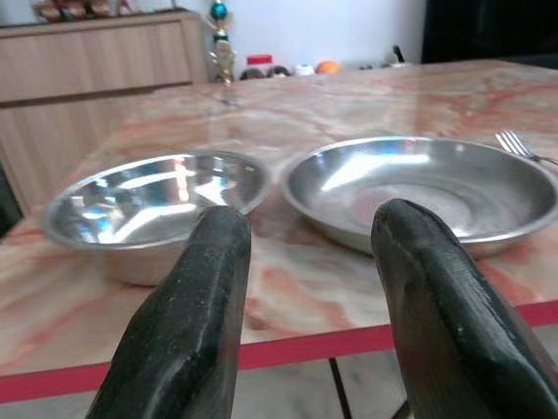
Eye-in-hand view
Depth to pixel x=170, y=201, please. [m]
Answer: 0.318 meters
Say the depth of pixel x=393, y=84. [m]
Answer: 0.801 meters
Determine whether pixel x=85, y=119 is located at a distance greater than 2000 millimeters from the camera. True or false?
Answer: false
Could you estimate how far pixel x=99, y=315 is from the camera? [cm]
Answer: 23.7 centimeters
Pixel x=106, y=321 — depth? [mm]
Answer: 232 millimeters
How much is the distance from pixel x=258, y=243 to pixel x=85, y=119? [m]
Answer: 0.994 meters
